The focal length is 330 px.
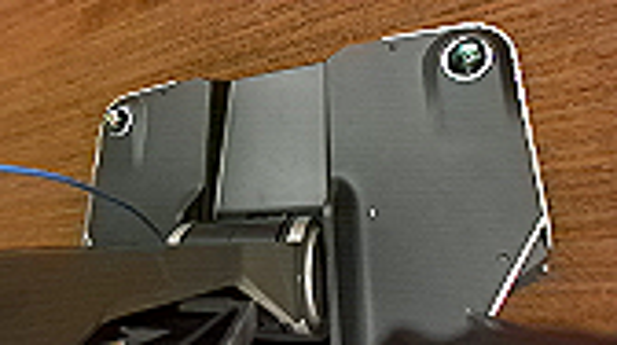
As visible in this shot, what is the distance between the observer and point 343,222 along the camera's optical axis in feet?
1.32

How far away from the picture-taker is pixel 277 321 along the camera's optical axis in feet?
1.06

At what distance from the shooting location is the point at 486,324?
1.048 feet

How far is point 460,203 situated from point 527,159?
85 mm

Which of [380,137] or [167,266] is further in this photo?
[380,137]

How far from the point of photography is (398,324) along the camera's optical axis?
1.207 feet

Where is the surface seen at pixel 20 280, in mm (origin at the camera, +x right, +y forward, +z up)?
(-101, 117, -38)

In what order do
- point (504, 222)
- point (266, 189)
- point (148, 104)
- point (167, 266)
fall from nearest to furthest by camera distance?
point (167, 266) < point (504, 222) < point (266, 189) < point (148, 104)

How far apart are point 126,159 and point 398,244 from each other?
451 mm

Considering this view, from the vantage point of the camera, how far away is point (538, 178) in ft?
1.17

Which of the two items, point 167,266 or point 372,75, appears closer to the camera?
point 167,266

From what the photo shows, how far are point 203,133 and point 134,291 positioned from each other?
0.38m

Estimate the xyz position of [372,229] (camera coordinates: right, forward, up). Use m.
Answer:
(0.077, 0.394, -0.068)

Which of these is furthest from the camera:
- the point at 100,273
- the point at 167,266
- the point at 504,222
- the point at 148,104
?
the point at 148,104

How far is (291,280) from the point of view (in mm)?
310

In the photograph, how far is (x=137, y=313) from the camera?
18.5 cm

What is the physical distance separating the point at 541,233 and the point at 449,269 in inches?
4.00

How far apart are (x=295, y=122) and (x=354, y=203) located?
17.0 centimetres

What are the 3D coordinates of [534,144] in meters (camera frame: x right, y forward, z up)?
(0.274, 0.401, 0.033)

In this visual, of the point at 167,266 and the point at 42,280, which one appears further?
the point at 167,266

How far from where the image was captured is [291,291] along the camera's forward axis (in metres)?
0.31

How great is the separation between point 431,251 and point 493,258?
0.06 meters

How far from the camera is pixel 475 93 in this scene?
1.290 ft
